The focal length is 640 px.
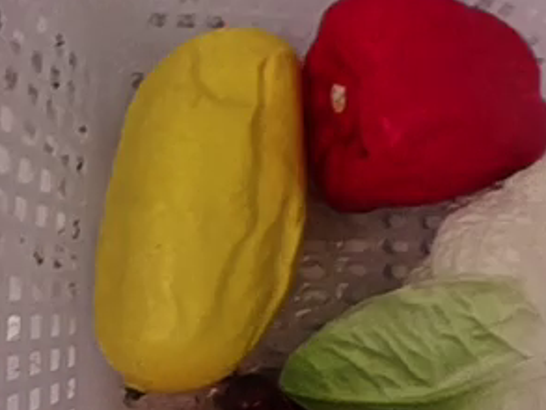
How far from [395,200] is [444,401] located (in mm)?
63

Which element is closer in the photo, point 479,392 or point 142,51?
point 479,392

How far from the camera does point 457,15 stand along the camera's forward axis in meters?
0.194

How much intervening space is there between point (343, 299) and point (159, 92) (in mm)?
105

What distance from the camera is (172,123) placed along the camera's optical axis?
7.11 inches

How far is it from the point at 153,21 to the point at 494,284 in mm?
141

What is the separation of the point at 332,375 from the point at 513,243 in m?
0.064

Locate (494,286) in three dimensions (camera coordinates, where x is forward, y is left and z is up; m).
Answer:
(0.167, -0.060, -0.022)

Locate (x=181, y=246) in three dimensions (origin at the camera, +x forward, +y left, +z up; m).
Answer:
(0.168, 0.024, -0.011)

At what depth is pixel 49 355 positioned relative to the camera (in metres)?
0.179

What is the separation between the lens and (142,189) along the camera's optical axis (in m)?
0.175

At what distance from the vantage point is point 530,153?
0.655 ft

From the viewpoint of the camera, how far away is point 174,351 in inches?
6.52

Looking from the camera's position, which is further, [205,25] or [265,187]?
[205,25]

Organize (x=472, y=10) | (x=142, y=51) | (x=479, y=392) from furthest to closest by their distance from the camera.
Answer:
(x=142, y=51)
(x=472, y=10)
(x=479, y=392)

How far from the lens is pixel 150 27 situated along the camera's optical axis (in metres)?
0.216

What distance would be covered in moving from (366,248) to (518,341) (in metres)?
0.089

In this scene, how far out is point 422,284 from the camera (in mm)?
176

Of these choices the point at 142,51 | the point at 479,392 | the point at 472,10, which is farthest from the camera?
the point at 142,51

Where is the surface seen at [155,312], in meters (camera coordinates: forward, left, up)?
(0.165, 0.031, -0.028)

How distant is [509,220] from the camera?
17.9cm

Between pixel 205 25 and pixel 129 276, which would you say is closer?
pixel 129 276

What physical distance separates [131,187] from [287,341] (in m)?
0.088
